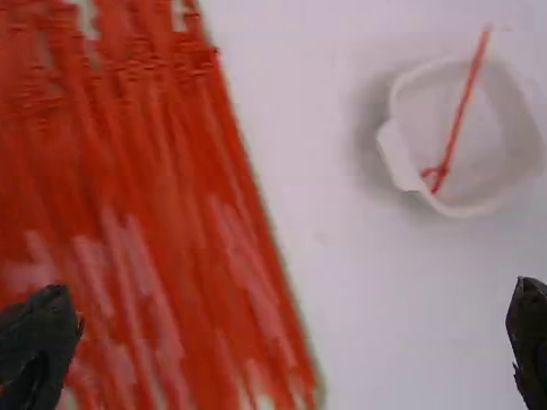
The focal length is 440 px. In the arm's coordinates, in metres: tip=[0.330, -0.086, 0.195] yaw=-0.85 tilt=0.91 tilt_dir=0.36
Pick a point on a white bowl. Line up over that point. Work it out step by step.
White bowl: pixel (501, 150)
Going straight down, the gripper lands at: (153, 312)
Offset right in the image ≈ 0.346 m
Offset up in the image ≈ 0.162 m
Image right, in the arm's axes = (cos(yaw), sin(yaw)) = (cos(-0.85), sin(-0.85)) = (0.660, -0.751)
Image up, in the arm's axes = (-sin(yaw), cos(yaw)) = (0.751, 0.660)
Move = offset right × image right + offset up × image up = 0.346 × (0.660, -0.751) + 0.162 × (0.751, 0.660) = (0.350, -0.153) m
Goal = tip + move = (0.330, -0.086) + (0.350, -0.153) = (0.680, -0.239) m
Length of the move = √(0.350² + (-0.153)²) = 0.382 m
Lined up to begin with (within 0.02 m)? 0.382 ≥ 0.02, so no
